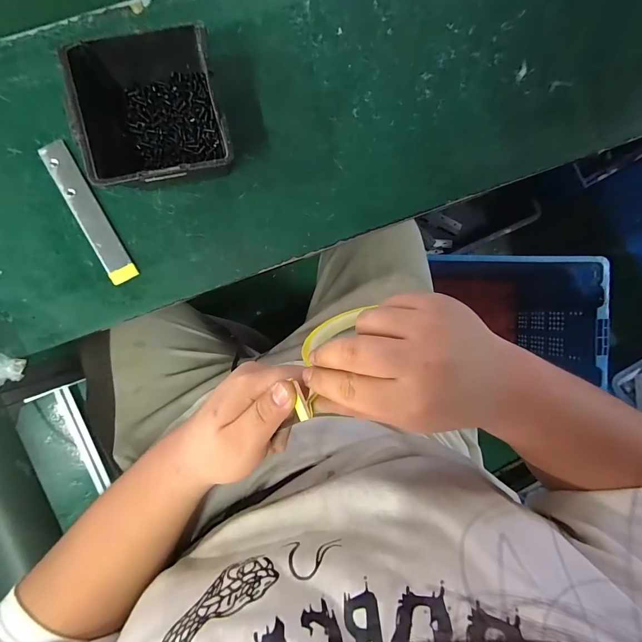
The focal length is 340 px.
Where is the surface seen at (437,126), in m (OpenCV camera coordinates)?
(0.124, -0.207, 0.361)

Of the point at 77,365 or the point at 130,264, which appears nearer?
the point at 130,264

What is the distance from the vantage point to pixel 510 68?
14.40 inches

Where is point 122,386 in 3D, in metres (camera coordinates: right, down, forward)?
(-0.280, 0.093, 0.480)

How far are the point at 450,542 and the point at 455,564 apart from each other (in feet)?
0.04

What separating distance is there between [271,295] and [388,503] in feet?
3.03

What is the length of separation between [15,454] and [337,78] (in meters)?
0.51

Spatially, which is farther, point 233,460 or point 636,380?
point 636,380

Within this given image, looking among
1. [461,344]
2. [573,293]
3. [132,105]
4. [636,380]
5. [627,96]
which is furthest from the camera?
[636,380]

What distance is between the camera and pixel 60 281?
338 millimetres

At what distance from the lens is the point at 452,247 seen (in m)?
1.15

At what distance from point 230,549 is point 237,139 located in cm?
36.6

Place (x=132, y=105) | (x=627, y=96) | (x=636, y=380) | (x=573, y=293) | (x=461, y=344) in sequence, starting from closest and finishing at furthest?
(x=461, y=344) < (x=132, y=105) < (x=627, y=96) < (x=573, y=293) < (x=636, y=380)

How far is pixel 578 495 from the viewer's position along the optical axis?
257 mm

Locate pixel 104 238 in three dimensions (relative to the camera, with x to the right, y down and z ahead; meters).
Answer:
(-0.214, -0.082, 0.336)

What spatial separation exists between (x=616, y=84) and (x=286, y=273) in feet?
2.84

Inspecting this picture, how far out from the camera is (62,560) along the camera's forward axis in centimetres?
25.9

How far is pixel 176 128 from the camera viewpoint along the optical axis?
328mm

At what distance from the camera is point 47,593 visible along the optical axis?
25.0 cm

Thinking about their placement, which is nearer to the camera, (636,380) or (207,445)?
(207,445)

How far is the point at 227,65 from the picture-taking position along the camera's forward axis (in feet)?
1.10

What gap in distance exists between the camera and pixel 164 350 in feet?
1.71

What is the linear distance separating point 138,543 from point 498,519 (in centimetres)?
25.9
